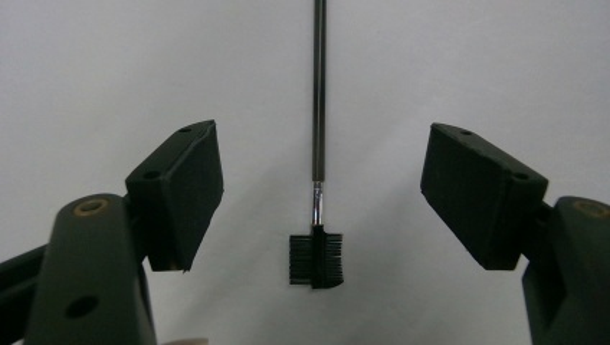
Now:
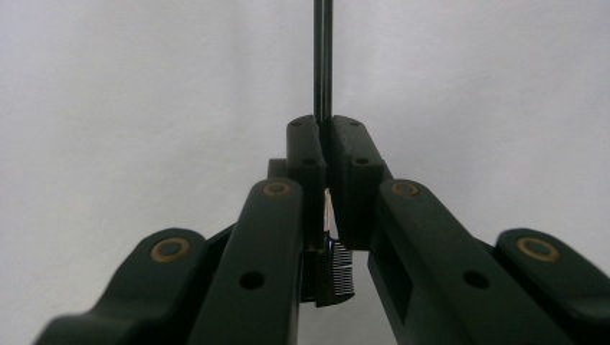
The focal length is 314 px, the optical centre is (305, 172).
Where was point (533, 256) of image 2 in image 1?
on the gripper
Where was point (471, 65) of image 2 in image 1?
[555, 87]
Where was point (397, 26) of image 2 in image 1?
[488, 44]
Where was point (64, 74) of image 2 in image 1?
[185, 44]
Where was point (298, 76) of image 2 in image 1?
[391, 75]
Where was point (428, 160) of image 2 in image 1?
hidden
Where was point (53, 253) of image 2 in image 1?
hidden
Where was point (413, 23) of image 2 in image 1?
[503, 44]
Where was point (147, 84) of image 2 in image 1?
[254, 62]
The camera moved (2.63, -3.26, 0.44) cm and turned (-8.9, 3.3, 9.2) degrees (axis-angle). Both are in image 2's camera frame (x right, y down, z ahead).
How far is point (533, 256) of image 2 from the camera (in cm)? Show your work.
In image 1: it moves with the camera, so can't triangulate
Depth ≈ 6.1 cm
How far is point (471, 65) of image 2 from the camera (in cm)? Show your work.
In image 1: (555, 87)
Lens distortion: small
Without the rotation = (555, 87) rotated by (8.9, -3.3, -9.2) degrees = (521, -2)
Disparity in y = -2 − 65 = -67 px
Pixels from centre = -2 − 172 = -174 px
Depth = (focal length × move down − pixels from centre × move ahead) ÷ disparity = (314 × (-3.26) − (-174) × 0.44) ÷ (-67) = (-1023.64 − (-76.56)) ÷ (-67) = -947.08 ÷ (-67) = 14.1 cm
